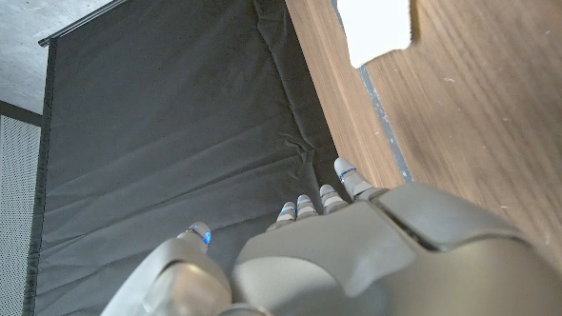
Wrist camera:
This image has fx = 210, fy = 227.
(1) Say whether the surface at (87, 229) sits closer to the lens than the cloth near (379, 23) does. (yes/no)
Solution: No.
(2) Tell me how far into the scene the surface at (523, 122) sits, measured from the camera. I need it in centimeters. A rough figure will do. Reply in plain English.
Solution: The depth of the surface at (523, 122) is 12 cm.
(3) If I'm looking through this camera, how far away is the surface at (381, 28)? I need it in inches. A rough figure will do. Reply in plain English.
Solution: From the lens, the surface at (381, 28) is about 7 in away.
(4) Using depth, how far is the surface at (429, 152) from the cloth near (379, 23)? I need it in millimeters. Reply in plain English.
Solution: The straight-line distance between the surface at (429, 152) and the cloth near (379, 23) is 115 mm.
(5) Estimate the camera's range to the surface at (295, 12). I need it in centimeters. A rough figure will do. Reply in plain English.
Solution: The surface at (295, 12) has a depth from the camera of 51 cm.
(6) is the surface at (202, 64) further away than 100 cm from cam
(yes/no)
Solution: No.
